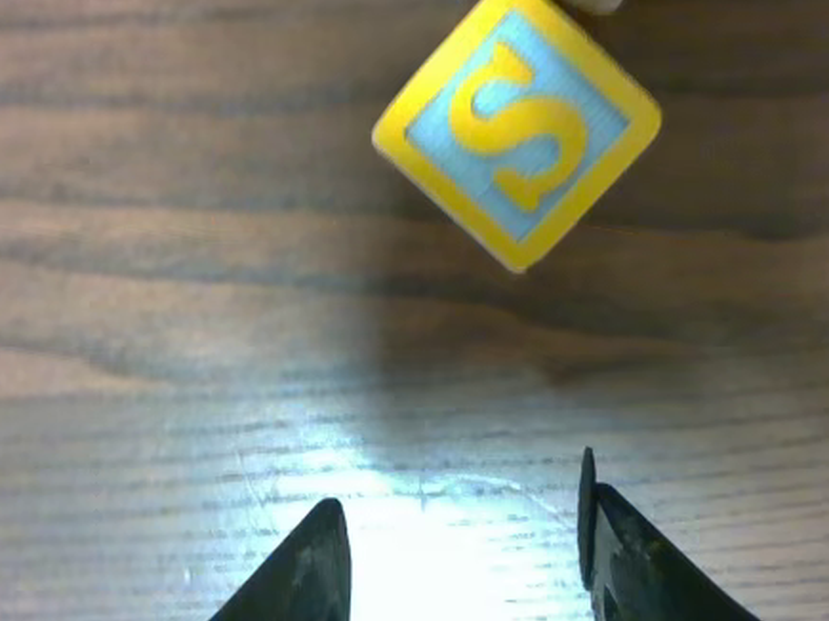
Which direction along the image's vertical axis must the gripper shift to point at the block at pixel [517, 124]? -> up
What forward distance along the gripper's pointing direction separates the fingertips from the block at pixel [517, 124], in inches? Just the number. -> 0.7
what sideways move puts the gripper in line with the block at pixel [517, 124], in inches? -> right: 0.4
